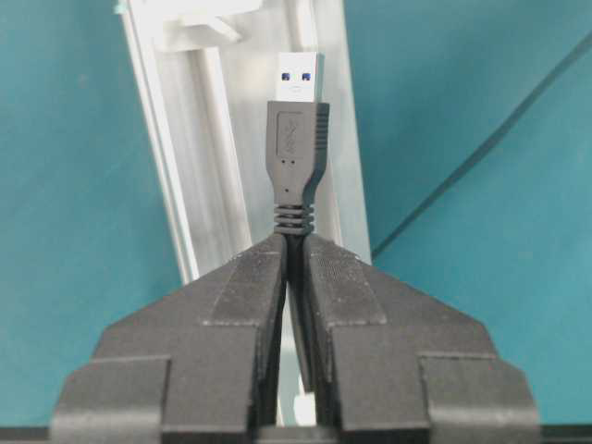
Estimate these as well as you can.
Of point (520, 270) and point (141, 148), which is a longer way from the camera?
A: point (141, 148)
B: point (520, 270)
B
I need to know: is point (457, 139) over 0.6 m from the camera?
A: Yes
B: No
B
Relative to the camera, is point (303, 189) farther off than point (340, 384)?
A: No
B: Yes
B
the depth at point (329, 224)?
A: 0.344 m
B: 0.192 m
B
